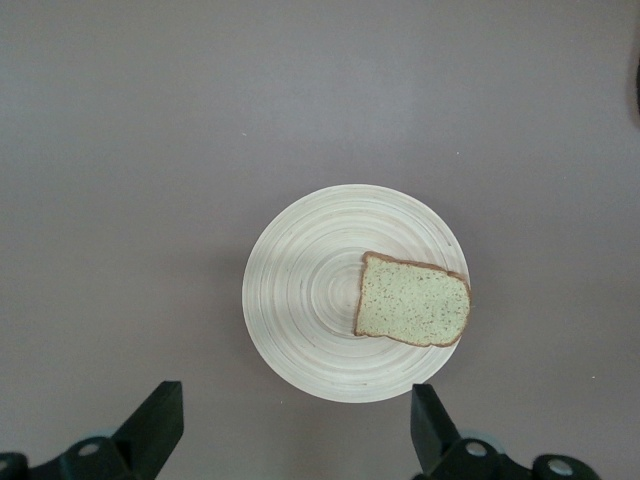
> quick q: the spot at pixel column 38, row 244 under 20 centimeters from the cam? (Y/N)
N
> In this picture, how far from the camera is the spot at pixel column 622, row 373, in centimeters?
55.3 centimeters
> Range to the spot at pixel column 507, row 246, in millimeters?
524 millimeters
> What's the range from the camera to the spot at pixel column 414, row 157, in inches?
20.0 inches
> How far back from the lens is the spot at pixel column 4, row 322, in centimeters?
55.9 centimeters
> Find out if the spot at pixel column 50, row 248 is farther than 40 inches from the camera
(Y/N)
N
